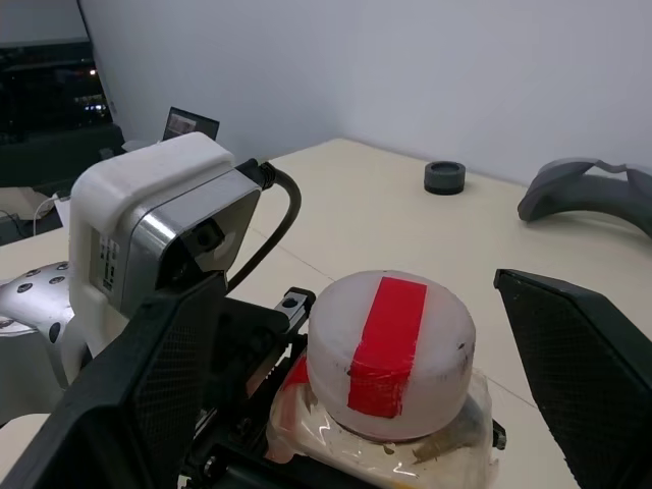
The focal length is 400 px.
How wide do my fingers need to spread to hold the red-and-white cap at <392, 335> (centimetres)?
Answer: Approx. 3.6 centimetres.
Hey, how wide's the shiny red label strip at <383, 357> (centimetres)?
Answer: Approx. 1.1 centimetres.
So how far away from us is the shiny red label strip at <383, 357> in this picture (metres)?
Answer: Approx. 0.078 metres.
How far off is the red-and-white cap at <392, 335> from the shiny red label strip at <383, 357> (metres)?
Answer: Approx. 0.006 metres.
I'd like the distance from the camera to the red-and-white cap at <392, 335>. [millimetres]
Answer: Approx. 82 millimetres.
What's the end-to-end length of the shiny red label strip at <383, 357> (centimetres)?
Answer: Approx. 3.1 centimetres.
